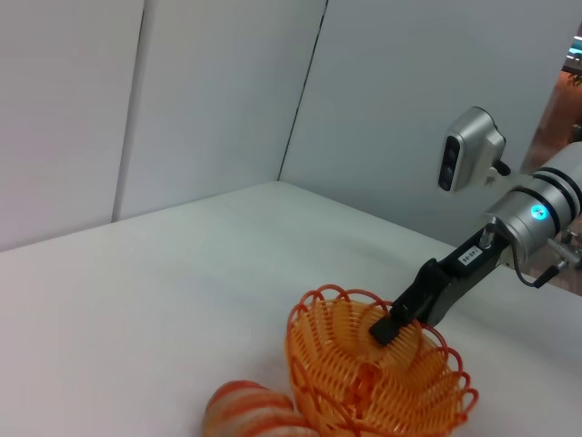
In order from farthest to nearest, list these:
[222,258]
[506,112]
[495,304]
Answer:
[506,112], [495,304], [222,258]

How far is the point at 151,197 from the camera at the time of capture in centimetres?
63.9

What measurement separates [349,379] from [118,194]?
1.059ft

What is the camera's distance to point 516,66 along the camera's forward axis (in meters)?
0.802

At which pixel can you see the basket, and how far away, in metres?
[318,363], 0.410 metres

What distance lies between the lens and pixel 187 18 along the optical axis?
0.571 metres

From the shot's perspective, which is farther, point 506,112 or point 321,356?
point 506,112

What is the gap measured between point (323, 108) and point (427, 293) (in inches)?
20.19

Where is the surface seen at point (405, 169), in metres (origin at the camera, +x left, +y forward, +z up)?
(-0.192, 0.886, 0.083)

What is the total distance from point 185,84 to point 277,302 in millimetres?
265

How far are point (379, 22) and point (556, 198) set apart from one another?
477mm

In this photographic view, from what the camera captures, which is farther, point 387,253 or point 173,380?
point 387,253

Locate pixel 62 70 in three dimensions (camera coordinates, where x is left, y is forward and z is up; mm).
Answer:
(183, 459, 124)

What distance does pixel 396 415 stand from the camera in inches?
14.99

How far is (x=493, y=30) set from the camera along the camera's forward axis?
79.5 centimetres

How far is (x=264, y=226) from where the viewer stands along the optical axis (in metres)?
0.711

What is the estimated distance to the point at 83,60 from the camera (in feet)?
1.556

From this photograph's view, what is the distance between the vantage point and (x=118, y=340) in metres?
0.402
